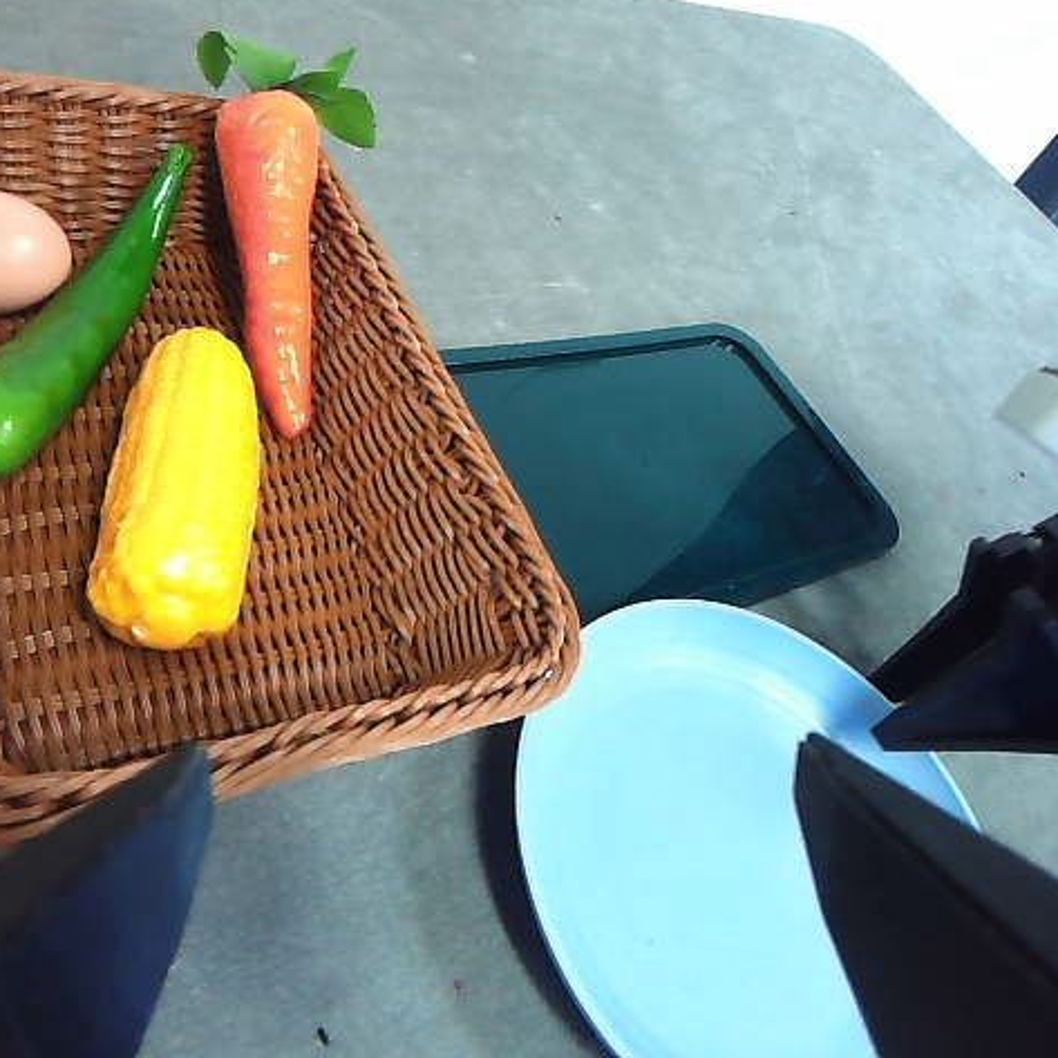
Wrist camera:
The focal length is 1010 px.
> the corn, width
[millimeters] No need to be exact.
45
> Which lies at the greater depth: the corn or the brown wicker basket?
brown wicker basket
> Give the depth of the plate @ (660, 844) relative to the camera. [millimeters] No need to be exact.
364
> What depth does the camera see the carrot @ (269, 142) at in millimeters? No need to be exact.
397
